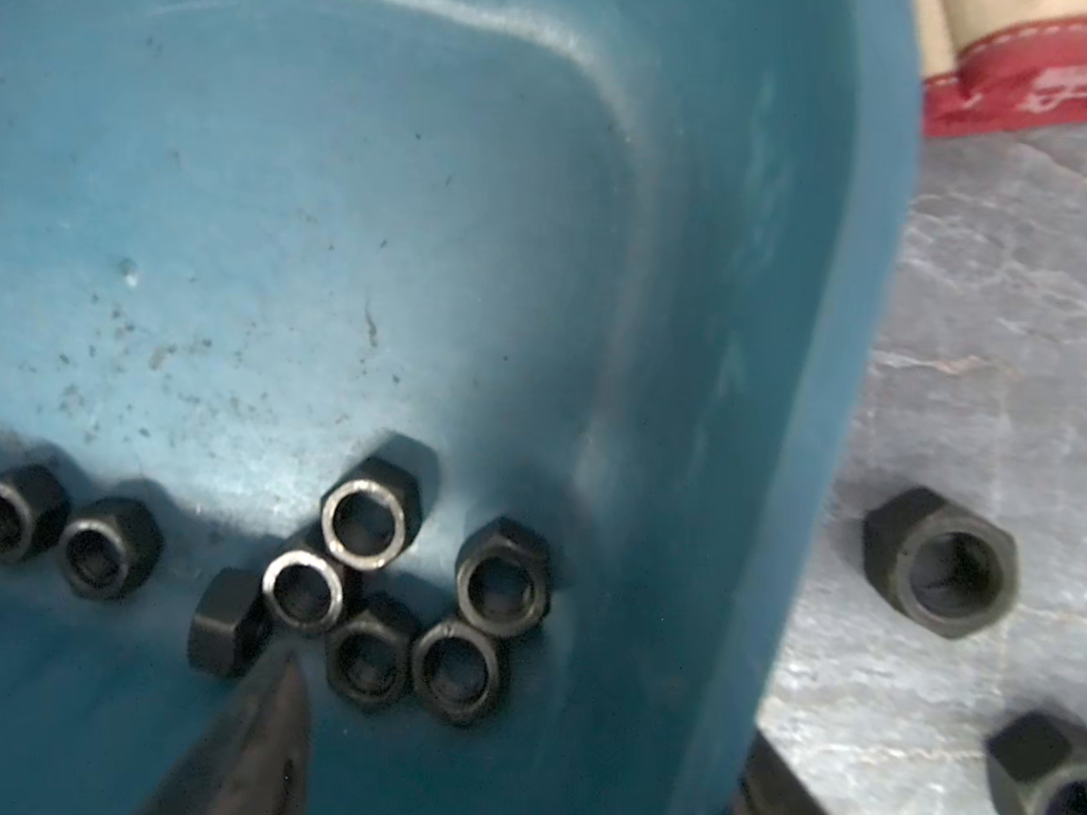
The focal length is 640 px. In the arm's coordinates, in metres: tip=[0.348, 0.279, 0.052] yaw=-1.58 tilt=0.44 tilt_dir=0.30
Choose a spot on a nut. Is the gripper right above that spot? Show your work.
Nut: pixel (936, 554)
Spot straight below the gripper: (492, 610)
Gap right in the picture ~ 0.081 m
Gap up in the picture ~ 0.011 m
Picture right, in the arm's axes = (cos(yaw), sin(yaw)) = (cos(-1.58), sin(-1.58)) = (-0.009, -1.000)
Picture up, in the arm's axes = (-sin(yaw), cos(yaw)) = (1.000, -0.009)
Move = gap right * picture right + gap up * picture up = 0.081 * (-0.009, -1.000) + 0.011 * (1.000, -0.009) = (0.010, -0.081) m
New position = tip + move = (0.348, 0.279) + (0.010, -0.081) = (0.358, 0.198) m
Length of the move = sqrt(0.010**2 + (-0.081)**2) = 0.082 m
Lined up (within 0.02 m)? 0.082 >= 0.02, so no
